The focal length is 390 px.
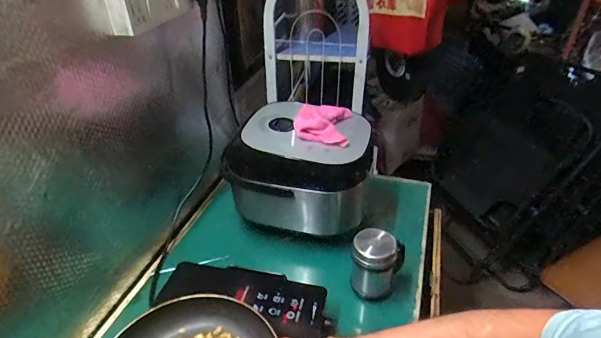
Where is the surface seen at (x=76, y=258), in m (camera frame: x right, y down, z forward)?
(-0.406, 0.163, 0.709)

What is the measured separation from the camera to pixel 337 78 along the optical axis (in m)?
1.20

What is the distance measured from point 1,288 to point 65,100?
301mm

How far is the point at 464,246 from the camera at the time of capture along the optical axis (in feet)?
7.24

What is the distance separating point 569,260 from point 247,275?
1554 millimetres

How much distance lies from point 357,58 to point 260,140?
0.45 m

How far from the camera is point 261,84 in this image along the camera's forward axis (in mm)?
1313

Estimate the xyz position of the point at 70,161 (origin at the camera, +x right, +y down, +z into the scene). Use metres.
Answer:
(-0.391, -0.012, 0.665)

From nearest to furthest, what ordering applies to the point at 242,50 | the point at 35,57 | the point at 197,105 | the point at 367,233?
the point at 35,57 → the point at 367,233 → the point at 197,105 → the point at 242,50

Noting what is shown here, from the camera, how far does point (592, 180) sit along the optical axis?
166.8cm

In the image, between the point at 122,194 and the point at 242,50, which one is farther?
the point at 242,50

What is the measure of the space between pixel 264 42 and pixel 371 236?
2.243ft

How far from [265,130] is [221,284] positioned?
1.153ft

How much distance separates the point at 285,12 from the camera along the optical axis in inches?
50.68

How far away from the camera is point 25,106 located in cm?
56.4

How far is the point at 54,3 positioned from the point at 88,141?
0.23 meters

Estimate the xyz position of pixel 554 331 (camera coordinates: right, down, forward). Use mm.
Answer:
(226, 145, 348)

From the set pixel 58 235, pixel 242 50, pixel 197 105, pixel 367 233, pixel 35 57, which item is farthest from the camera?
pixel 242 50

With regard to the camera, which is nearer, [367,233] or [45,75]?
[45,75]

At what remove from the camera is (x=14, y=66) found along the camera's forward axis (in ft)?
1.77

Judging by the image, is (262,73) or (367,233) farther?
(262,73)

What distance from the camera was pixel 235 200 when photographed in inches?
37.64

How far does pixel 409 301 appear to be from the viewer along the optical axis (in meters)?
0.85
